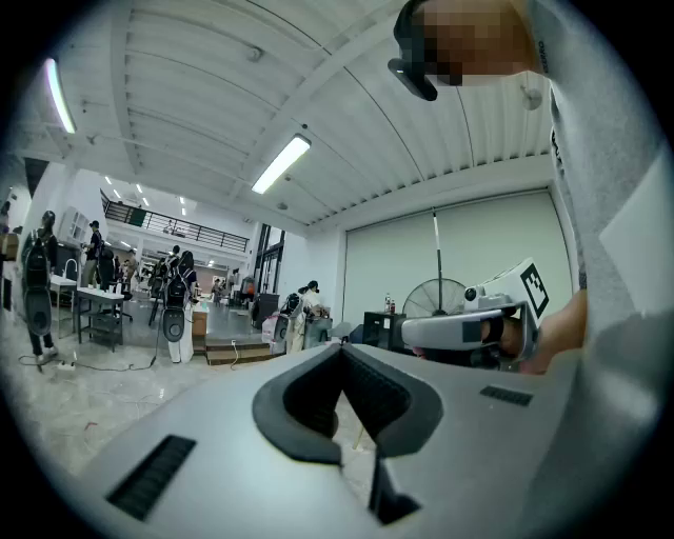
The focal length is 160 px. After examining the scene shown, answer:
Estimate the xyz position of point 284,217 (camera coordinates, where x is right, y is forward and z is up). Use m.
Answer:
(-1.167, 3.411, 1.119)

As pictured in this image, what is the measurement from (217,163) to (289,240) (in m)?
3.005

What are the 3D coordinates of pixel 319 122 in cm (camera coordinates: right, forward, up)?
(-17.2, 128.4, 147.3)

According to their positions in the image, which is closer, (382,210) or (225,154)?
(225,154)

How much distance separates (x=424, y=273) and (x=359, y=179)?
1.660 metres

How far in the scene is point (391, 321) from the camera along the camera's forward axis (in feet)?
5.216

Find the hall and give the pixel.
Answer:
[174,299]

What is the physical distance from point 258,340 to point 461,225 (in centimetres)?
380.1

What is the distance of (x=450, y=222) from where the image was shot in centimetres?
191.9

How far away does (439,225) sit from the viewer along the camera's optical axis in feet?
6.652

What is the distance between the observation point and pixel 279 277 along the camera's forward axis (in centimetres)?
465.8

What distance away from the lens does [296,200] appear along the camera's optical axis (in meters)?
2.770

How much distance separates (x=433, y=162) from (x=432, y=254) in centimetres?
123.7

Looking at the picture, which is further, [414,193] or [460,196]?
[414,193]

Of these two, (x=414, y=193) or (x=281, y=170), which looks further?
(x=414, y=193)

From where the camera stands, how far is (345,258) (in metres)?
3.208

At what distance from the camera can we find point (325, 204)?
2906 millimetres

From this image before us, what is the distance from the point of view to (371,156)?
1.699 meters
